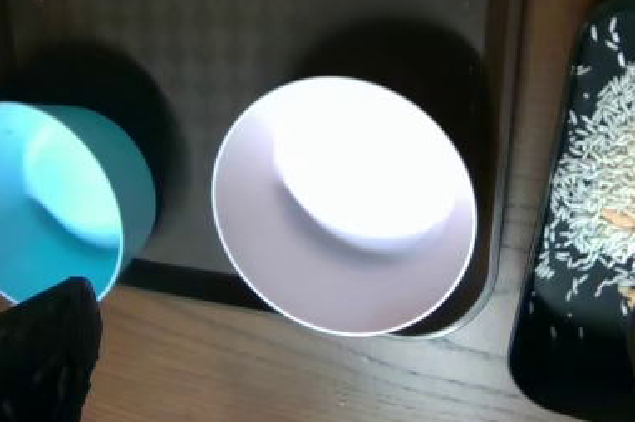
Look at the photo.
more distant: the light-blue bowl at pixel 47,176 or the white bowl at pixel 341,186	the light-blue bowl
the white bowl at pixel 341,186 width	0.12m
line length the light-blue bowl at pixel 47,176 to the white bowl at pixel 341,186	0.19m
